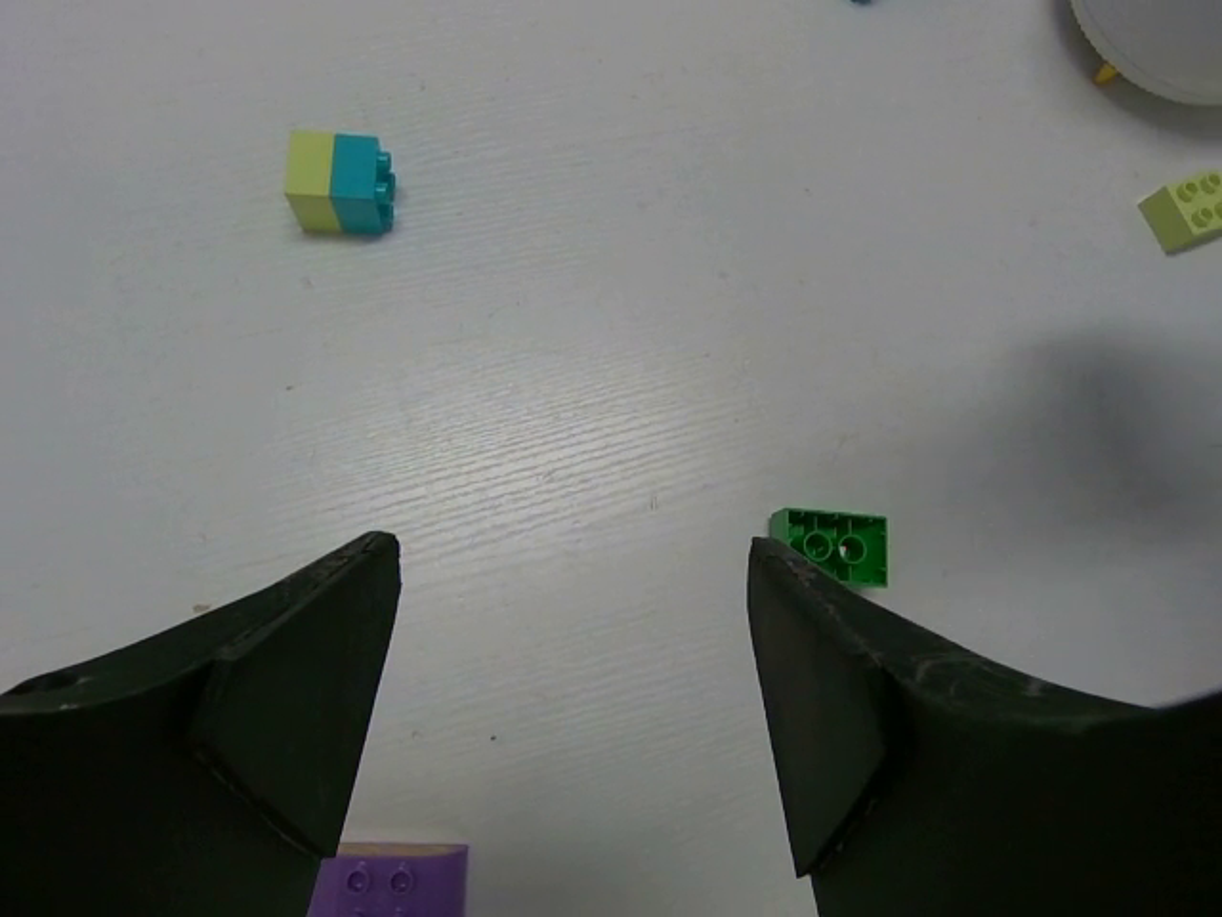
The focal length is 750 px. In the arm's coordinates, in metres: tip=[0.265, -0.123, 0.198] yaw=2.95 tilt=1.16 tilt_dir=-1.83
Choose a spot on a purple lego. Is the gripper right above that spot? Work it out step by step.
Purple lego: at (375, 879)
Where the gripper would land: (524, 616)
Offset right in the picture ~ -0.055 m
Offset up in the picture ~ -0.100 m
Picture right, in the arm's axes = (cos(yaw), sin(yaw)) = (cos(2.95), sin(2.95)) = (-0.982, 0.190)
Picture up, in the arm's axes = (-sin(yaw), cos(yaw)) = (-0.190, -0.982)
Move = offset right * picture right + offset up * picture up = -0.055 * (-0.982, 0.190) + (-0.100) * (-0.190, -0.982) = (0.073, 0.088) m
Goal = tip + move = (0.265, -0.123) + (0.073, 0.088) = (0.338, -0.035) m
Length of the move = sqrt(0.073**2 + 0.088**2) = 0.114 m
Lined up (within 0.02 m)? 0.114 >= 0.02, so no
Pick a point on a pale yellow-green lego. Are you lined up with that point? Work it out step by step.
Pale yellow-green lego: at (312, 148)
Where the gripper would land: (524, 616)
Offset right in the picture ~ -0.103 m
Offset up in the picture ~ 0.200 m
Picture right, in the arm's axes = (cos(yaw), sin(yaw)) = (cos(2.95), sin(2.95)) = (-0.982, 0.190)
Picture up, in the arm's axes = (-sin(yaw), cos(yaw)) = (-0.190, -0.982)
Move = offset right * picture right + offset up * picture up = -0.103 * (-0.982, 0.190) + 0.200 * (-0.190, -0.982) = (0.063, -0.216) m
Goal = tip + move = (0.265, -0.123) + (0.063, -0.216) = (0.328, -0.339) m
Length of the move = sqrt(0.063**2 + (-0.216)**2) = 0.225 m
Lined up (within 0.02 m)? 0.225 >= 0.02, so no
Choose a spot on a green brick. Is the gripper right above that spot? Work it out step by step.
Green brick: at (842, 543)
Where the gripper would land: (524, 616)
Offset right in the picture ~ 0.140 m
Offset up in the picture ~ 0.033 m
Picture right, in the arm's axes = (cos(yaw), sin(yaw)) = (cos(2.95), sin(2.95)) = (-0.982, 0.190)
Picture up, in the arm's axes = (-sin(yaw), cos(yaw)) = (-0.190, -0.982)
Move = offset right * picture right + offset up * picture up = 0.140 * (-0.982, 0.190) + 0.033 * (-0.190, -0.982) = (-0.144, -0.006) m
Goal = tip + move = (0.265, -0.123) + (-0.144, -0.006) = (0.121, -0.129) m
Length of the move = sqrt((-0.144)**2 + (-0.006)**2) = 0.144 m
Lined up (within 0.02 m)? 0.144 >= 0.02, so no
